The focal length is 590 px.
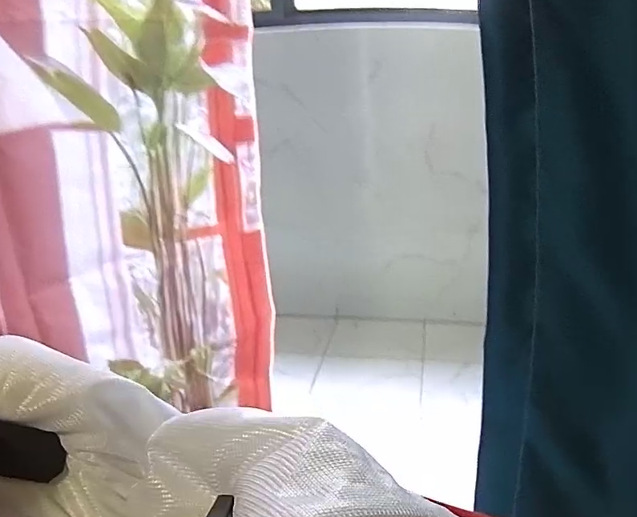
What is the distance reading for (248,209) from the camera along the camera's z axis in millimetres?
978

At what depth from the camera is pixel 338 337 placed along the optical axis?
1920mm

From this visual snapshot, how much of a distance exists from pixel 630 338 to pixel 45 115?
629 mm

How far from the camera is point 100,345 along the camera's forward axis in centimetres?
75.3

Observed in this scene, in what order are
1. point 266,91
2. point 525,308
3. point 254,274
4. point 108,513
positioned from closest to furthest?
point 108,513, point 525,308, point 254,274, point 266,91

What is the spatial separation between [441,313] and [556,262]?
1711 millimetres

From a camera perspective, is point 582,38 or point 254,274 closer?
point 582,38

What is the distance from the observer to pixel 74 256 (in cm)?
70.0

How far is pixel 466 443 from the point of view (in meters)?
1.319

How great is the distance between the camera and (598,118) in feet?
0.955

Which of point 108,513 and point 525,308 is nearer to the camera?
point 108,513

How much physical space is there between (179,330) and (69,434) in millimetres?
729

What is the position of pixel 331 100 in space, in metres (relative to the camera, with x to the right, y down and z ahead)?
(0.044, -0.514, 1.891)

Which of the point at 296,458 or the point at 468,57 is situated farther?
the point at 468,57

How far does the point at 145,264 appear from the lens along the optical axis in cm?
80.8

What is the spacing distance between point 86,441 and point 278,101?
185.4 cm

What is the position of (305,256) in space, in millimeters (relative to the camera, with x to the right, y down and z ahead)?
(-44, -7, 2066)

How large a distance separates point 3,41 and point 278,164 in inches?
56.89

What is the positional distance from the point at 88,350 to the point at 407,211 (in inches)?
53.80

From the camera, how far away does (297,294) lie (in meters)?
2.112

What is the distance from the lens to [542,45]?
0.295 m

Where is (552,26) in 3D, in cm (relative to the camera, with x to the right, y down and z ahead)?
(12.5, -13.0, 28.9)

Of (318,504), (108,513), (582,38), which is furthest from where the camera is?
(582,38)
